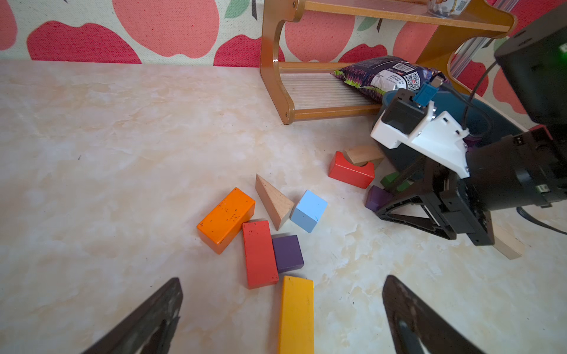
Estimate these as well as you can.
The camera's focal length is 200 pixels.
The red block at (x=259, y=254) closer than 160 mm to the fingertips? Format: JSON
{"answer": true}
